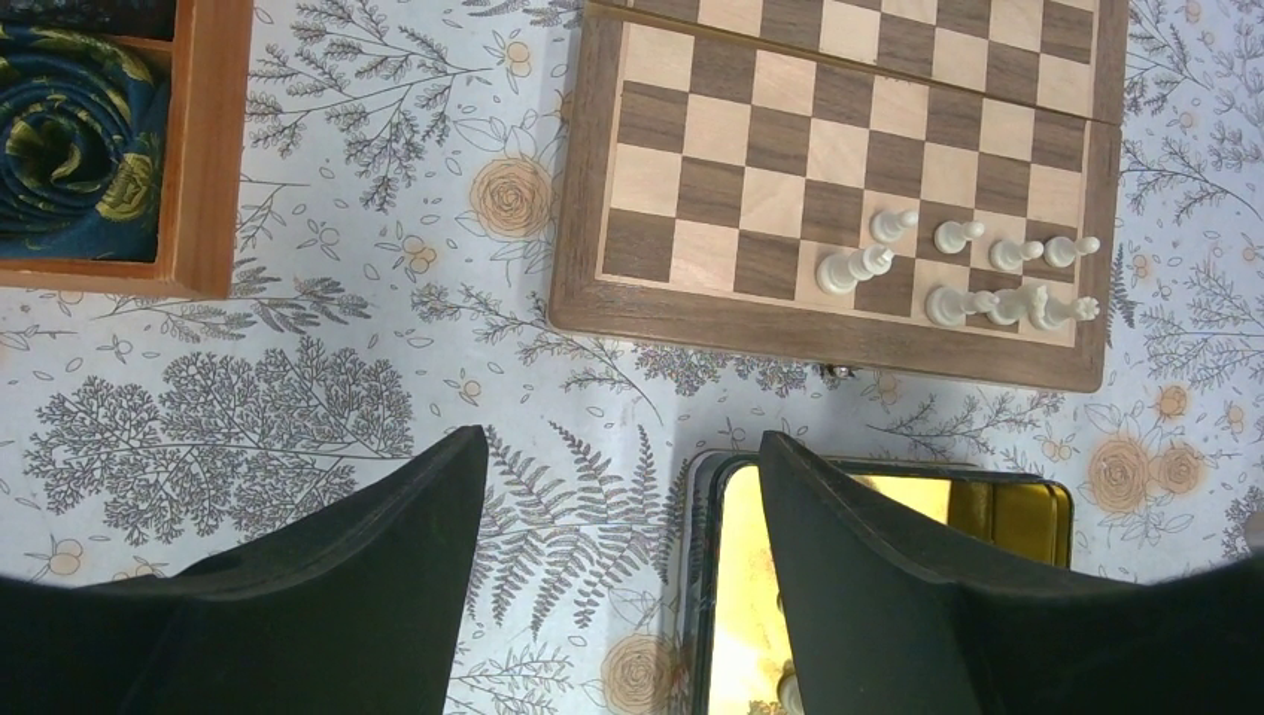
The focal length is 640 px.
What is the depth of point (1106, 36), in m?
0.34
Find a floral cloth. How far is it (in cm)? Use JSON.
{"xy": [85, 100], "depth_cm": 23.8}
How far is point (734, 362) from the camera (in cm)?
32.3
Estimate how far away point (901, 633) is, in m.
0.07
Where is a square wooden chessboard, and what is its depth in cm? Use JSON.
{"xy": [751, 142], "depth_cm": 30.2}
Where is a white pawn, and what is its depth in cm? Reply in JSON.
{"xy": [1065, 249], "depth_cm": 32.3}
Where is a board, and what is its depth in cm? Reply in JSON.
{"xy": [1024, 51], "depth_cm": 33.1}
